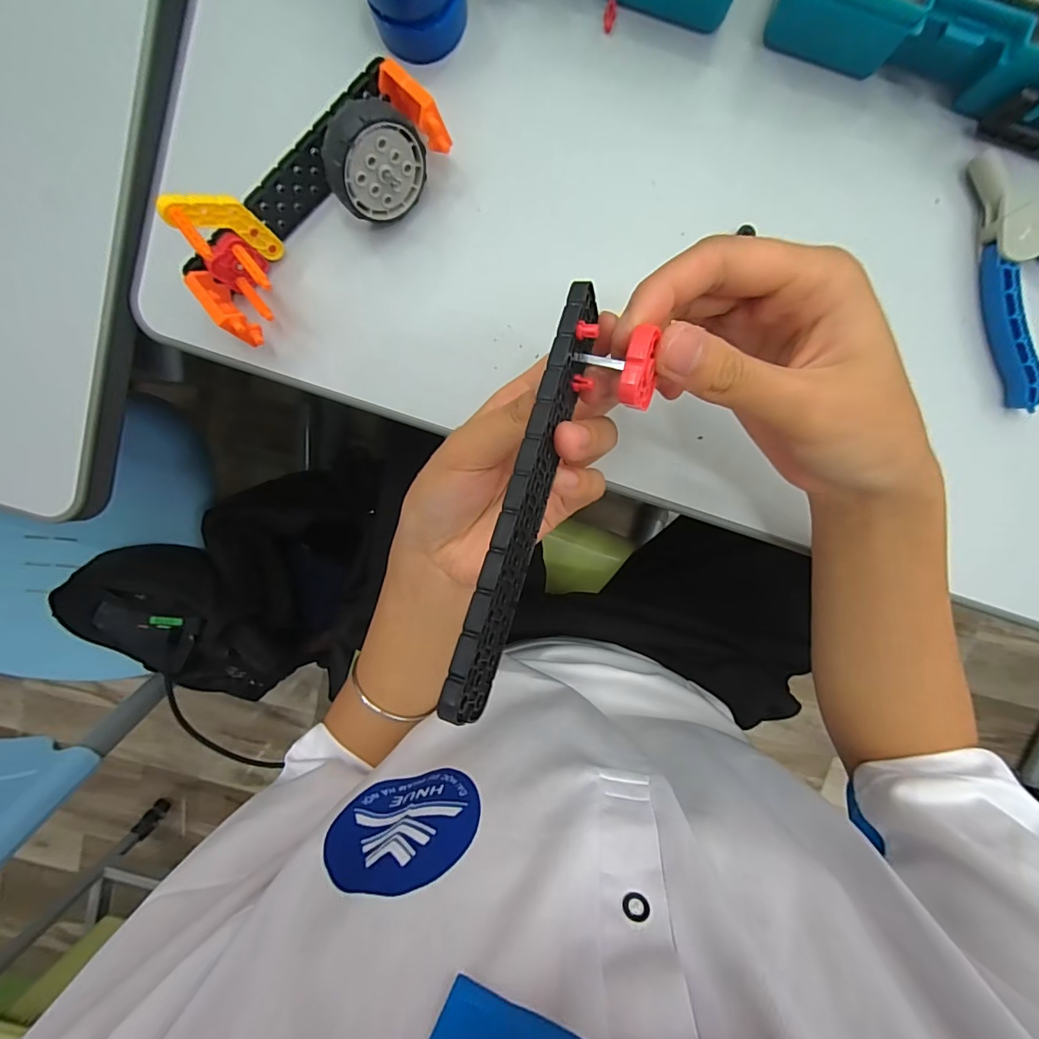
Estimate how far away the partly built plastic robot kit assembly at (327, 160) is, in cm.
24.2
